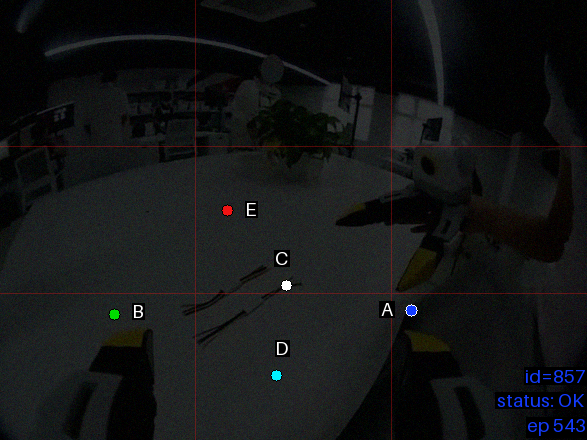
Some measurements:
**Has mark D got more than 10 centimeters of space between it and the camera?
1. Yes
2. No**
1.

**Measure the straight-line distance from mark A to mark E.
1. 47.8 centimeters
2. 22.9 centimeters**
1.

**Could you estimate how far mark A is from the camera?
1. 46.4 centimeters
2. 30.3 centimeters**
2.

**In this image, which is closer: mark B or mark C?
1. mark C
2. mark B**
2.

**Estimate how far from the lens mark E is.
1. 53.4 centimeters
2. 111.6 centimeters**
1.

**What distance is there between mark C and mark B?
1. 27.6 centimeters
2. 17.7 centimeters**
1.

